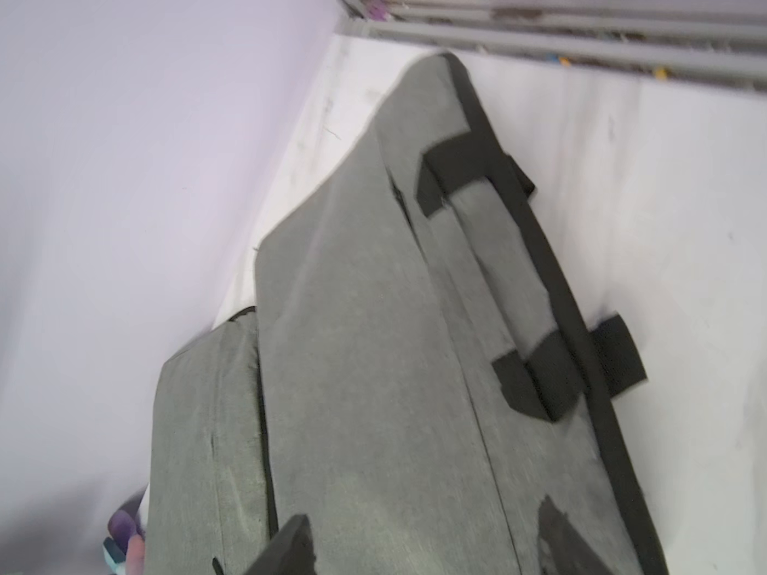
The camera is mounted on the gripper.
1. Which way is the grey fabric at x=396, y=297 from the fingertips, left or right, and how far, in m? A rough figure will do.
For the grey fabric at x=396, y=297: 0.02 m to the left.
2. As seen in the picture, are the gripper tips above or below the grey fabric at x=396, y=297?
In the picture, the gripper tips are below the grey fabric at x=396, y=297.
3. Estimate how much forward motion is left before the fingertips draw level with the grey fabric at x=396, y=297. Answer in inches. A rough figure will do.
7 in.
